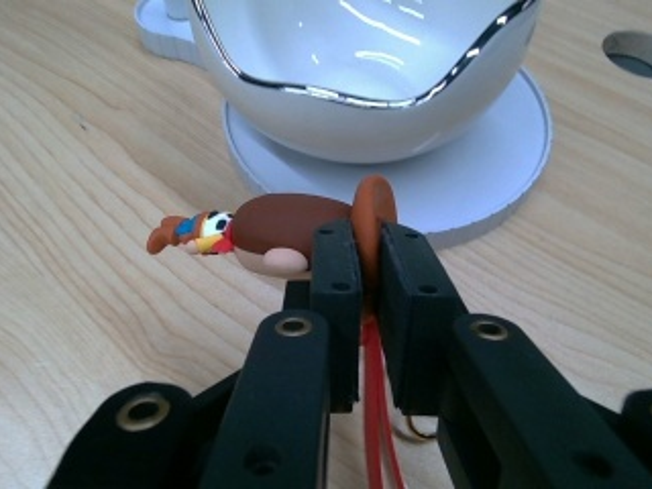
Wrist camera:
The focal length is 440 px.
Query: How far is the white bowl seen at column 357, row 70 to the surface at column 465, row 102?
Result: I'd say 3.4 inches.
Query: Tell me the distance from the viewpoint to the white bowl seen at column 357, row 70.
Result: Estimated at 8.8 inches.
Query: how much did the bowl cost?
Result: Can't tell the bowl's price from a photo.
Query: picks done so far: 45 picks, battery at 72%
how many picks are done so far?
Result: 45 picks are done so far.
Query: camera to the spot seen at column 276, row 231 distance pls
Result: It's roughly 4.7 inches from the lens.
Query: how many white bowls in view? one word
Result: One
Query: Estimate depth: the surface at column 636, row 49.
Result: I'd say 11.6 inches.
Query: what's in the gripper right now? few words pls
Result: a brown cartoon-figure keychain
